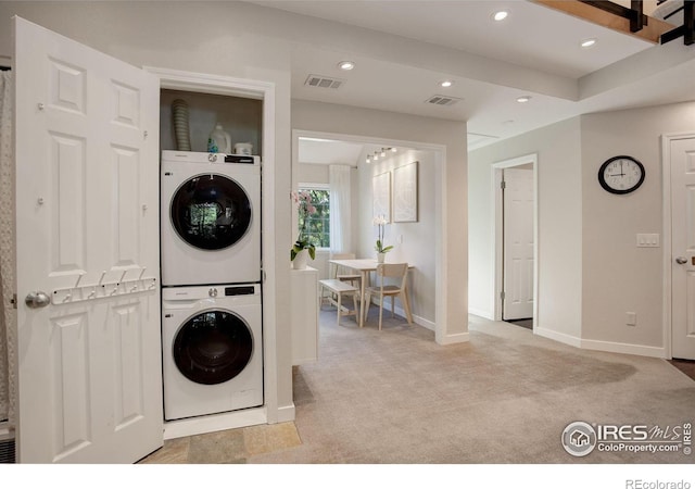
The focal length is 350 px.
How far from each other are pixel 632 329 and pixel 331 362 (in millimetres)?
3026

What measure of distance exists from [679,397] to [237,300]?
10.5ft

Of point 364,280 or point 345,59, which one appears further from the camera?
point 364,280

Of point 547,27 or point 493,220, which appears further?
point 493,220

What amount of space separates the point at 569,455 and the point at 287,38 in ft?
9.69

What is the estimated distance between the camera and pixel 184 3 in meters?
2.07

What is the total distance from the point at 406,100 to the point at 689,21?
1931mm

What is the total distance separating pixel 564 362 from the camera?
329 centimetres

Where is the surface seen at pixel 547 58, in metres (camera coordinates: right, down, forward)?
(1.67, -1.55, 2.95)

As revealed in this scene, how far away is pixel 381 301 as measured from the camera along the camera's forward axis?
14.5 feet

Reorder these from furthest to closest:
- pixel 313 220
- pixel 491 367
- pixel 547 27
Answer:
pixel 313 220 > pixel 491 367 > pixel 547 27

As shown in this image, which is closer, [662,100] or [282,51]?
[282,51]

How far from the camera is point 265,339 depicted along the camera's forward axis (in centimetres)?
224

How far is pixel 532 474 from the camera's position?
33.7 inches

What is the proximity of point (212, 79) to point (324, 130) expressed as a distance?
1.40 m

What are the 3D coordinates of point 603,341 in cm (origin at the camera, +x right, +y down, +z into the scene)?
(263, 100, 365)

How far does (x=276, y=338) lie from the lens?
2240 mm

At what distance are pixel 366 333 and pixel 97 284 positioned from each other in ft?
10.1

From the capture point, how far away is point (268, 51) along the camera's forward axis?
2227mm

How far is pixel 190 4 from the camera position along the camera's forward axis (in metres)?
2.08

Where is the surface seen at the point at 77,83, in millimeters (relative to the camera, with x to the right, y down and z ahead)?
(-1241, -742, 1630)

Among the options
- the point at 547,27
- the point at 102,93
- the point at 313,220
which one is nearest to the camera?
the point at 102,93

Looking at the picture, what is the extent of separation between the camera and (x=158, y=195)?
1.98m
